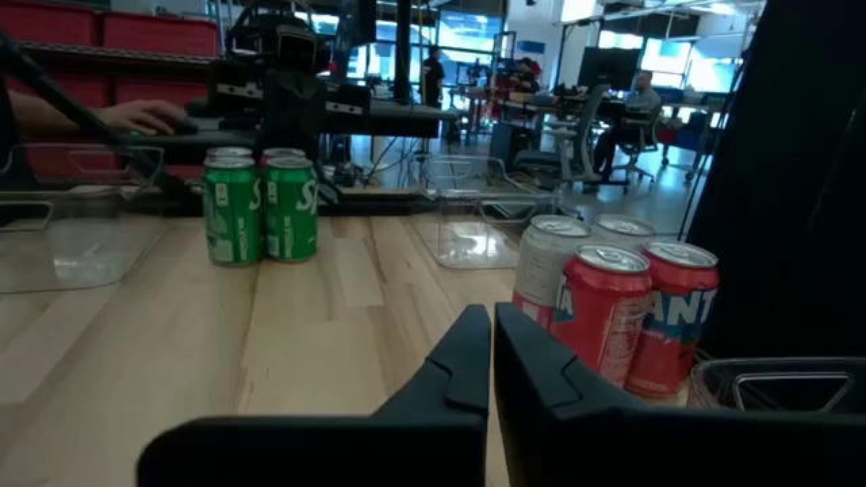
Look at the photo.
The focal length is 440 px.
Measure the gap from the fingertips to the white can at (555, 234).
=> The gap is 27.9cm.
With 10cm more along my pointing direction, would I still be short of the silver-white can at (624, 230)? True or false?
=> True
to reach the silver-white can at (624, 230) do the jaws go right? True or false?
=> True
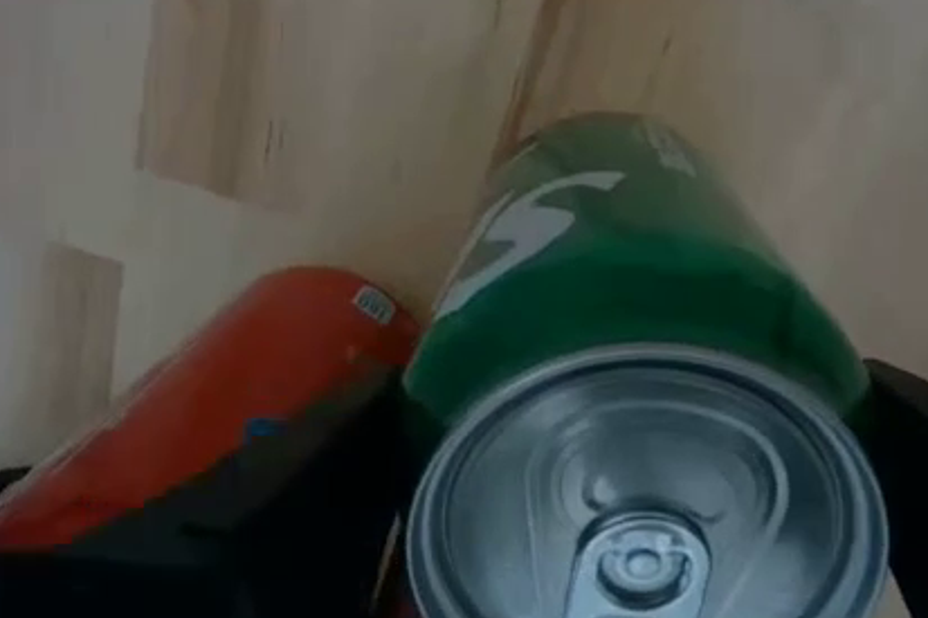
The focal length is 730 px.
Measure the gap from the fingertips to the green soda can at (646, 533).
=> The gap is 3.2cm.
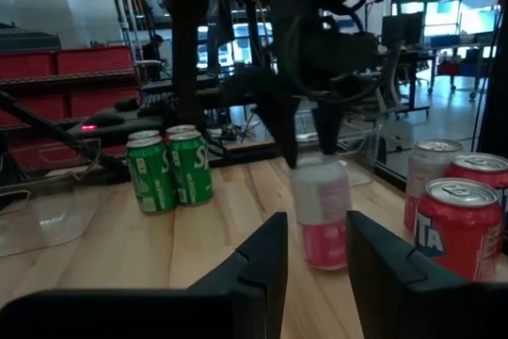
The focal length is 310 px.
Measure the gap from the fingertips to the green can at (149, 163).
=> The gap is 43.8cm.
